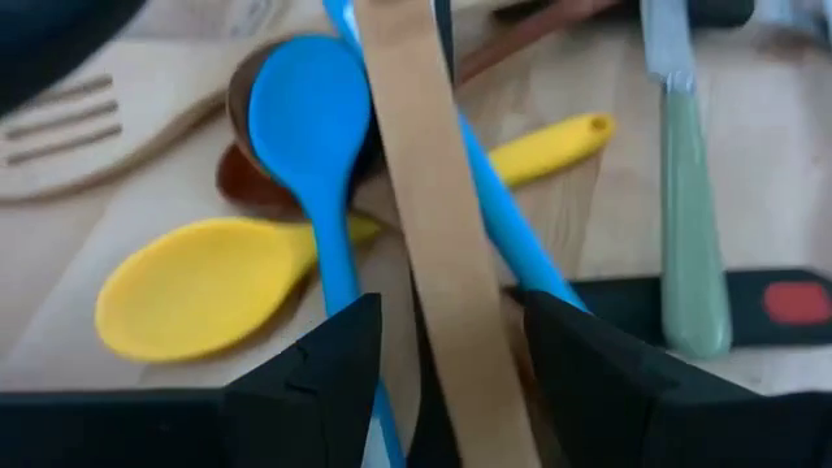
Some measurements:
(1) Looking from the camera, where would a wedge on the handle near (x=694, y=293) stop it from drifting sideways into the blue spoon near (x=310, y=91), right or left?
Options: left | right
Solution: left
(2) If you stuck a marker halfway between the handle and the yellow spoon near (x=203, y=285), which side of the marker would the yellow spoon near (x=203, y=285) be on, left or right?
Options: left | right
Solution: left
(3) Moving sideways, through which edge could the yellow spoon near (x=203, y=285) leave the frame after the shorter trip: left or right?
Options: left | right
Solution: left
